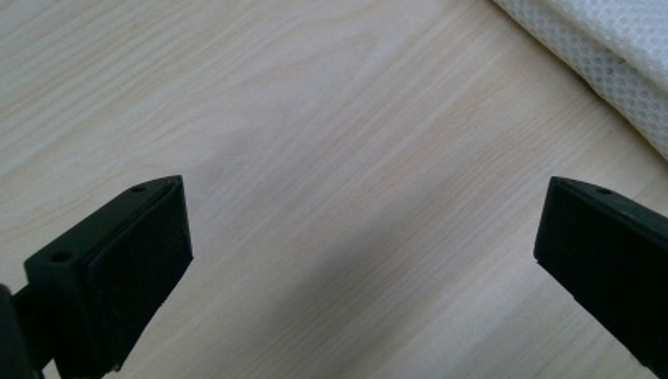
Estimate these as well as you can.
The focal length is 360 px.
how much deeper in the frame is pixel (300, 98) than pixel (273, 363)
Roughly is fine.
2 centimeters

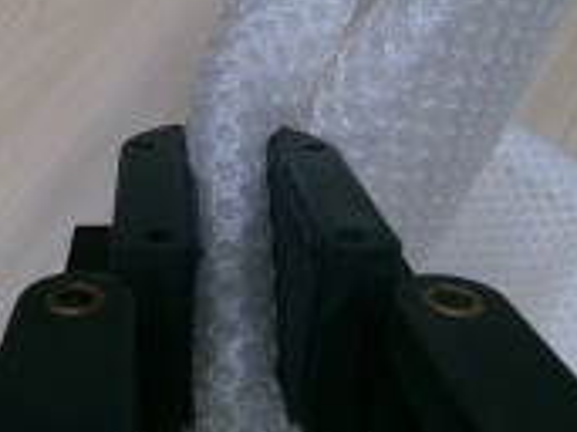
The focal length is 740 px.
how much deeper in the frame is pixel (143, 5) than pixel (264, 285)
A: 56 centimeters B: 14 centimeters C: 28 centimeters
B

